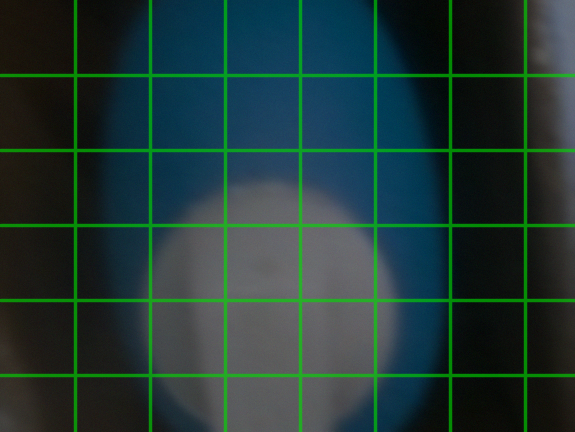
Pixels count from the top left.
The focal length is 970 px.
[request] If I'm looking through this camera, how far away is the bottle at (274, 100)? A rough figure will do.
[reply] 0.15 meters
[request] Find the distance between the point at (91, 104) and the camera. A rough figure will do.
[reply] 0.26 meters
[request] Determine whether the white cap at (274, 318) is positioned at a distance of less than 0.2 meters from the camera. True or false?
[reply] true
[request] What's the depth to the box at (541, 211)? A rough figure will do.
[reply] 0.16 meters
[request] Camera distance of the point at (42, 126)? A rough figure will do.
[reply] 0.21 meters
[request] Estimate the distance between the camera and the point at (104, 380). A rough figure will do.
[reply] 0.21 meters
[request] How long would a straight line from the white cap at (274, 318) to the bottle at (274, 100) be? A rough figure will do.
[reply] 0.04 meters
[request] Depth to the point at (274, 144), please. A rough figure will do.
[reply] 0.15 meters
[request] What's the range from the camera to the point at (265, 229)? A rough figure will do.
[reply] 0.13 meters
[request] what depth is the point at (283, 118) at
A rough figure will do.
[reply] 0.15 meters
